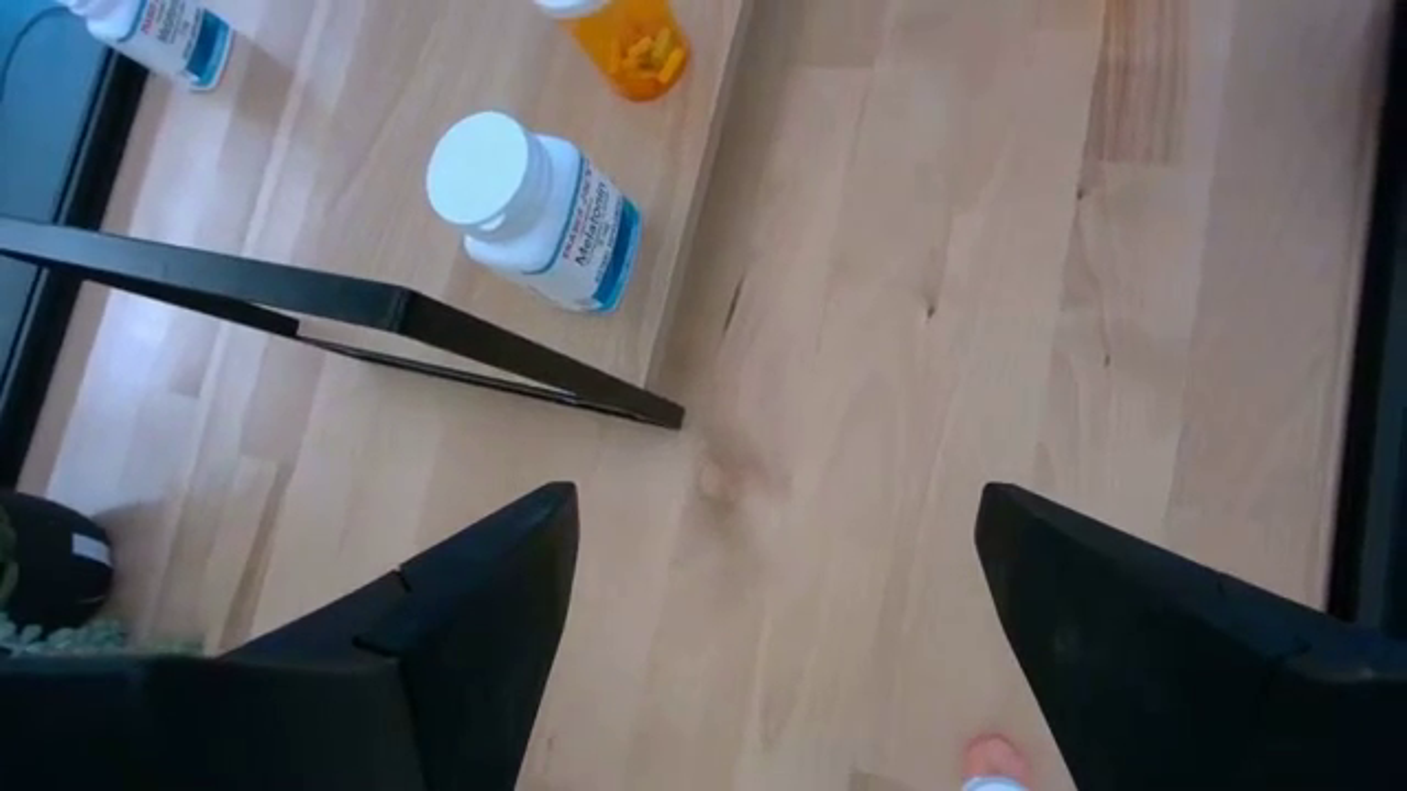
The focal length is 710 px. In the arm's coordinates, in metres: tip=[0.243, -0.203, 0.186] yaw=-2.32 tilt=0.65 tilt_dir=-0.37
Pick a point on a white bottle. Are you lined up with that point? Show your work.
White bottle: pixel (539, 209)
Where the gripper would land if lowered straight down: (867, 563)
Offset right in the picture ≈ -0.093 m
Offset up in the picture ≈ 0.113 m
Picture right, in the arm's axes = (cos(yaw), sin(yaw)) = (cos(-2.32), sin(-2.32)) = (-0.681, -0.732)
Picture up, in the arm's axes = (-sin(yaw), cos(yaw)) = (0.732, -0.681)
Move = offset right × picture right + offset up × picture up = -0.093 × (-0.681, -0.732) + 0.113 × (0.732, -0.681) = (0.146, -0.009) m
Goal = tip + move = (0.243, -0.203) + (0.146, -0.009) = (0.389, -0.212) m
Distance to move = √(0.146² + (-0.009)²) = 0.146 m
Lined up (within 0.02 m)? 0.146 ≥ 0.02, so no
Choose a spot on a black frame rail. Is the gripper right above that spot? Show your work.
Black frame rail: pixel (236, 288)
Where the gripper would land if lowered straight down: (867, 563)
Offset right in the picture ≈ -0.141 m
Offset up in the picture ≈ 0.065 m
Picture right, in the arm's axes = (cos(yaw), sin(yaw)) = (cos(-2.32), sin(-2.32)) = (-0.681, -0.732)
Picture up, in the arm's axes = (-sin(yaw), cos(yaw)) = (0.732, -0.681)
Move = offset right × picture right + offset up × picture up = -0.141 × (-0.681, -0.732) + 0.065 × (0.732, -0.681) = (0.144, 0.059) m
Goal = tip + move = (0.243, -0.203) + (0.144, 0.059) = (0.387, -0.144) m
Distance to move = √(0.144² + 0.059²) = 0.156 m
Lined up (within 0.02 m)? 0.156 ≥ 0.02, so no
